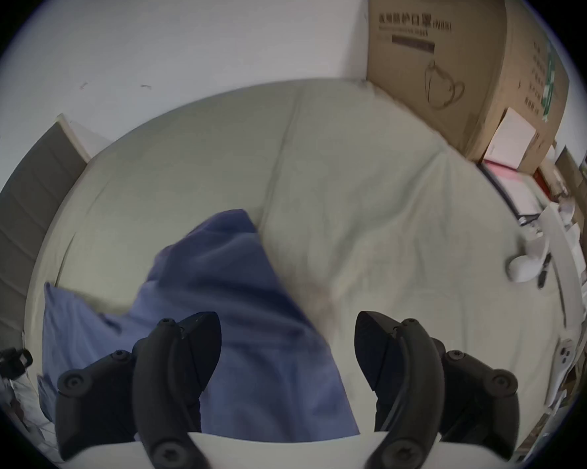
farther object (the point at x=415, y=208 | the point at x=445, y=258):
point at x=415, y=208
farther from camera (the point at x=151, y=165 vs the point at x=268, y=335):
point at x=151, y=165
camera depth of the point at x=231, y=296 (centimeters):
17.0
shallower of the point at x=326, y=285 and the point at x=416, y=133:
point at x=326, y=285
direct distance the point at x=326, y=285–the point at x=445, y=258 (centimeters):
14.1
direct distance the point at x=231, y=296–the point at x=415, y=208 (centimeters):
23.3
